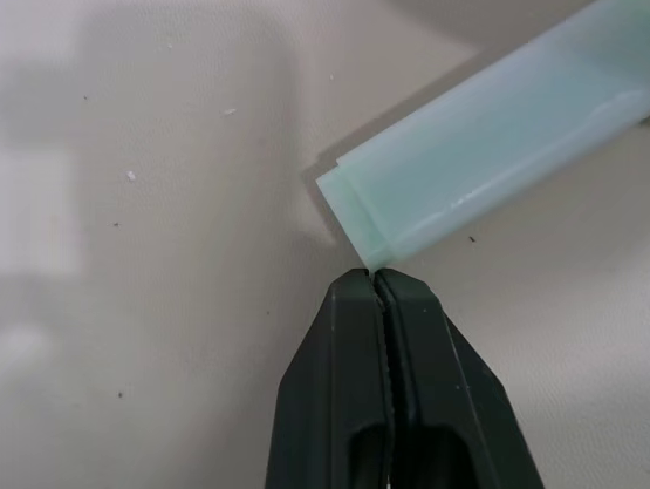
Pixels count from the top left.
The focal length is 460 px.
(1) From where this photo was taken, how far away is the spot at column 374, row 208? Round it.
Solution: Roughly 9 cm
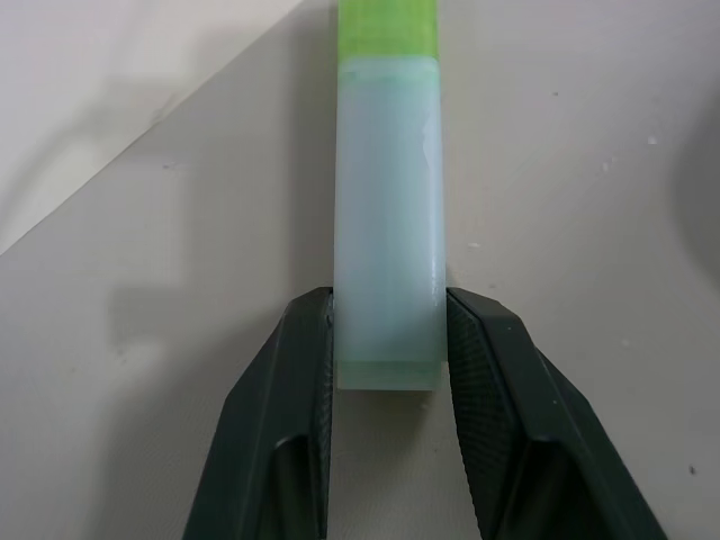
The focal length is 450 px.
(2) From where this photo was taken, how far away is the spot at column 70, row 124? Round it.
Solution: Roughly 12 cm
